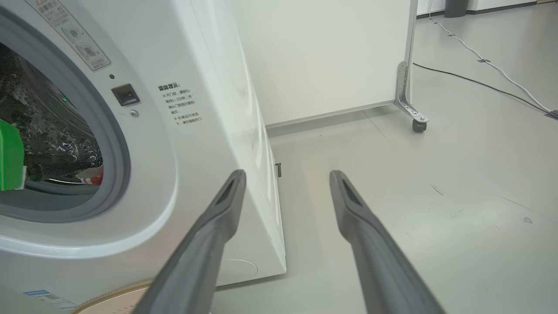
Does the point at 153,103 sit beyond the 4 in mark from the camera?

yes

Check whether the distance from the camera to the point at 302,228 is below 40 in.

yes

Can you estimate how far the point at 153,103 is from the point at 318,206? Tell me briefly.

The point at 153,103 lies at a distance from the point at 318,206 of about 19.8 in.

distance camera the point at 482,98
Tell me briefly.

Relative to the camera, the point at 482,98 sits at a depth of 34.5 in.

